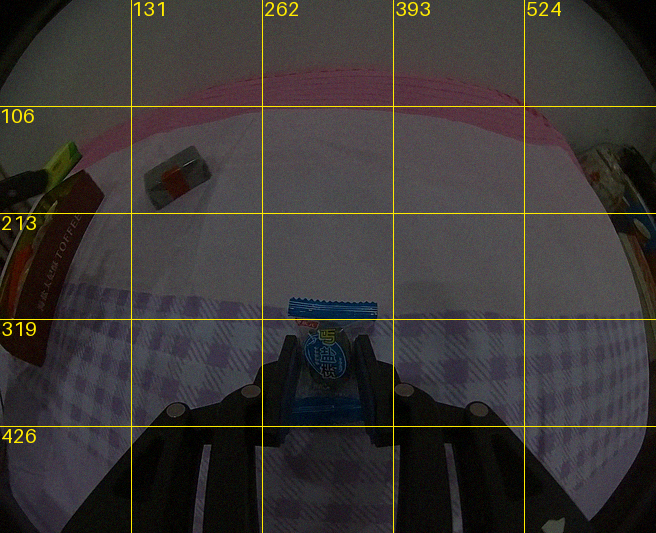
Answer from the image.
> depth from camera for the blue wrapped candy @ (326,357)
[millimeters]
approx. 102 mm
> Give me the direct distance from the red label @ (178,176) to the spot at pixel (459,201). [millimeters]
approx. 236 mm
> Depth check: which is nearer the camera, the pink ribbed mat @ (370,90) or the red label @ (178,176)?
the red label
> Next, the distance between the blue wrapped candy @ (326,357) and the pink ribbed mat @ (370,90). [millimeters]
approx. 346 mm
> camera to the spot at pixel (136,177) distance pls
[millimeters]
approx. 226 mm
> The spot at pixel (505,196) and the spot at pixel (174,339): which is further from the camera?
the spot at pixel (505,196)
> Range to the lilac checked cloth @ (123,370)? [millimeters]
approx. 123 mm
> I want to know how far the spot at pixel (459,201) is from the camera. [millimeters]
approx. 174 mm
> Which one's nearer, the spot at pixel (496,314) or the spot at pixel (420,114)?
the spot at pixel (496,314)
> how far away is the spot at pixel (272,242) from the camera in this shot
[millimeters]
approx. 163 mm
